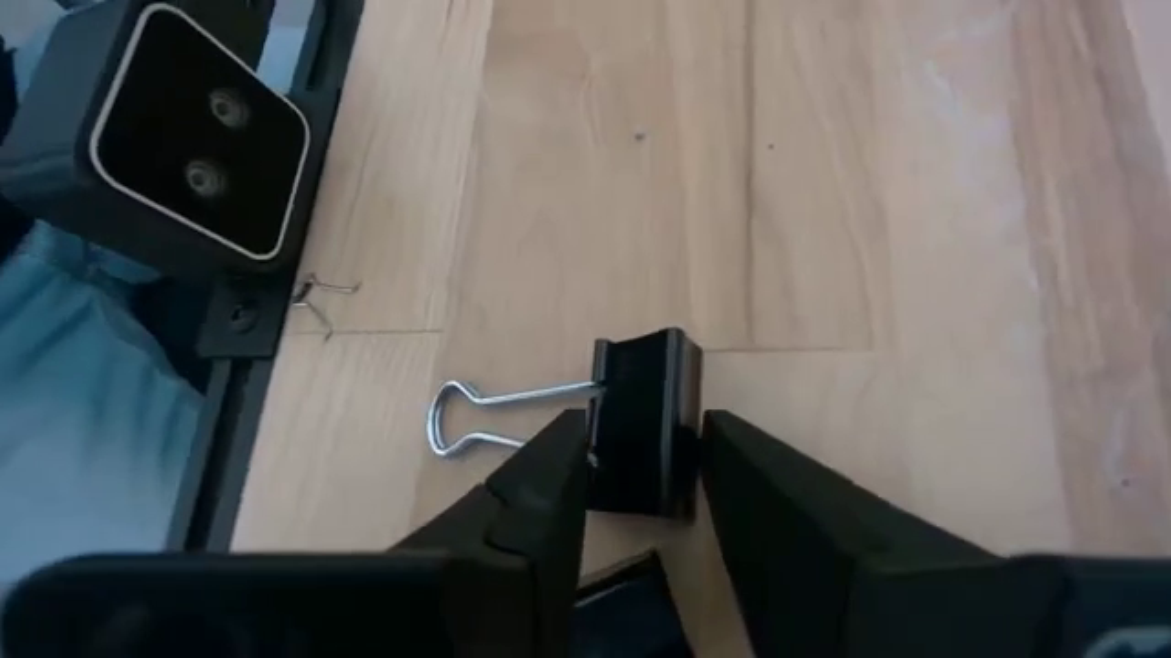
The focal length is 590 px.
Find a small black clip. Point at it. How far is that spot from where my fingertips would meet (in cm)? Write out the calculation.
Where the fingertips would meet: pixel (645, 431), depth ≈ 10.9 cm
Small black clip: pixel (639, 419), depth ≈ 9.8 cm
Ahead = object depth - fingertip depth = 9.8 - 10.9 = -1.1 cm
Right of the fingertips ≈ -0.2 cm
Down from the fingertips ≈ -0.4 cm
Distance = sqrt(ahead^2 + right^2 + down^2) = sqrt((-1.1)^2 + (-0.2)^2 + (-0.4)^2) = 1.2 cm
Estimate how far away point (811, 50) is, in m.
0.128
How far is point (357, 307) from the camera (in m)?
0.135
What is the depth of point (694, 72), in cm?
13.3
